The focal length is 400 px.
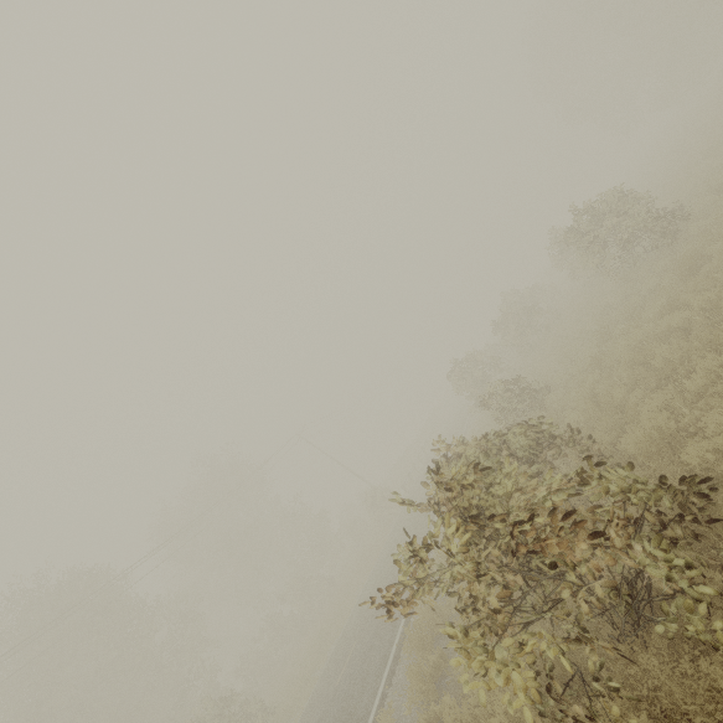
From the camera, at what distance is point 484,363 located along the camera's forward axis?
77.4 feet

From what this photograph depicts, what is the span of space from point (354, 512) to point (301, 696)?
112ft

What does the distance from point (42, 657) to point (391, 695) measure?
24713 millimetres

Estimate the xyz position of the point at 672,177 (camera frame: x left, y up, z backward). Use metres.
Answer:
(-16.39, 9.63, -21.10)

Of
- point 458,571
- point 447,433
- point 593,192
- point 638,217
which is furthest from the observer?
point 593,192

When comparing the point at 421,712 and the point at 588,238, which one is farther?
the point at 588,238

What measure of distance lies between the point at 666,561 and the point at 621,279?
47.8 feet

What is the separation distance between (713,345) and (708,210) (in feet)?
30.2

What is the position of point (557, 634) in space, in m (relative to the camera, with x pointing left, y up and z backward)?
(-2.76, -3.85, -5.53)

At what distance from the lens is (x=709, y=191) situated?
13.3m

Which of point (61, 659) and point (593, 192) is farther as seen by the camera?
point (593, 192)

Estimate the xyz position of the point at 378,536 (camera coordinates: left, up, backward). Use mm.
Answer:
(-1217, -12284, -27557)

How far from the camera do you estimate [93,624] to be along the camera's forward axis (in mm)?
22092

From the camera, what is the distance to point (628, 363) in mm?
9604

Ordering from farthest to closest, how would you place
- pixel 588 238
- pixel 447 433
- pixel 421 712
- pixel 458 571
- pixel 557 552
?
1. pixel 447 433
2. pixel 588 238
3. pixel 421 712
4. pixel 458 571
5. pixel 557 552

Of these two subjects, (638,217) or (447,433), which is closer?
(638,217)

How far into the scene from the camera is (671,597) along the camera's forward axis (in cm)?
421

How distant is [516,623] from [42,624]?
2998cm

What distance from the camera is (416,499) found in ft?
81.2

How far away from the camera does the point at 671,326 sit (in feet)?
30.1
